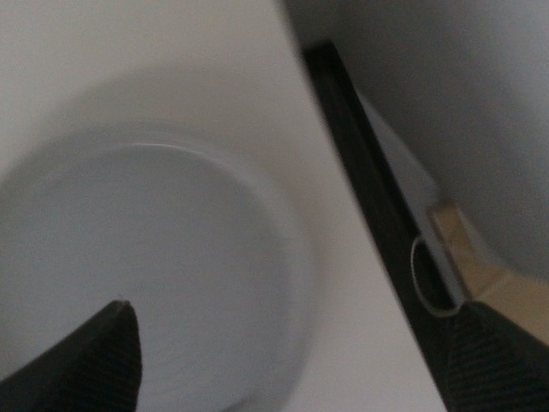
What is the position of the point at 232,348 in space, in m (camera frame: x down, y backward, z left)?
(0.076, -0.277, 0.022)

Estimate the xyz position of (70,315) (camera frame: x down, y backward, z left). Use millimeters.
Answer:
(60, -281, 112)

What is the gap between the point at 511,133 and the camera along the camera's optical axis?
0.454 meters

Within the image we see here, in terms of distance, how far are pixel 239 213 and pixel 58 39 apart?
0.458ft

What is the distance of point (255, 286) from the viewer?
277 millimetres

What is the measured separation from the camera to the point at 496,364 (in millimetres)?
97

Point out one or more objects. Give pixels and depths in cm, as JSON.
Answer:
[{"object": "grey bowl", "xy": [121, 275], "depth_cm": 28.0}]

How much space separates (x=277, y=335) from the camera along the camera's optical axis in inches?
10.85

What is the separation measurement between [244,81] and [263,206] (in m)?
0.068

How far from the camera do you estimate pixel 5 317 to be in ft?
0.927

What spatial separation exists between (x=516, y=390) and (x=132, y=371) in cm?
7.7

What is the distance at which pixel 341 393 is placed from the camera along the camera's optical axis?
277 mm

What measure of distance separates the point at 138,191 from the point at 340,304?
0.409 feet

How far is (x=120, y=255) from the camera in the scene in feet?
0.919

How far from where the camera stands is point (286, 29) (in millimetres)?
281
